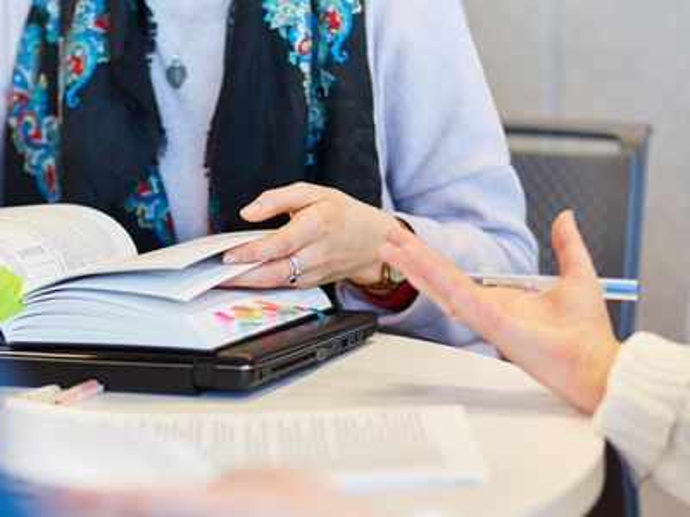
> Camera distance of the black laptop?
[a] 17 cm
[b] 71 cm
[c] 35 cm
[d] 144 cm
[d]
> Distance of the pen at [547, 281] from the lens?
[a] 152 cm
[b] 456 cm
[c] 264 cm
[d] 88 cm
[a]
